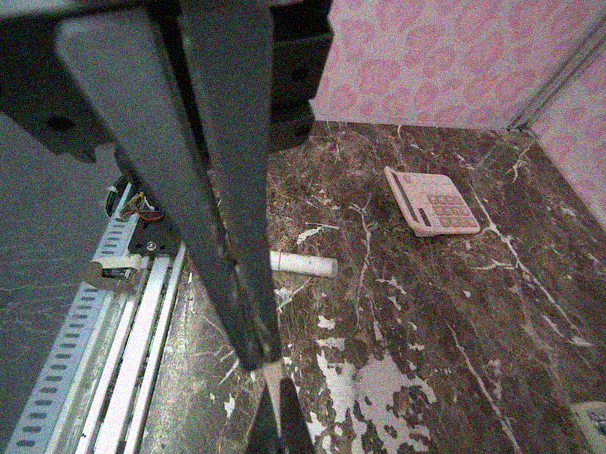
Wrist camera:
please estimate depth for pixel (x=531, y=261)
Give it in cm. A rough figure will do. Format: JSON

{"result_cm": 44}

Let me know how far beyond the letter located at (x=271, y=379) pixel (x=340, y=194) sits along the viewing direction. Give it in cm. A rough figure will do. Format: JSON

{"result_cm": 38}

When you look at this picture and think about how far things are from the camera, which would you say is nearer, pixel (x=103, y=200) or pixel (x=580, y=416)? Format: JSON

{"result": "pixel (x=580, y=416)"}

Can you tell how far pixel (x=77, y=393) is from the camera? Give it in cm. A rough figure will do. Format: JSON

{"result_cm": 26}

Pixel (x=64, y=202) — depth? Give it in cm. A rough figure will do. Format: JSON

{"result_cm": 38}

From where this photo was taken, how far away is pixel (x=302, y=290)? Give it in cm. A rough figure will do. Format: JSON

{"result_cm": 36}

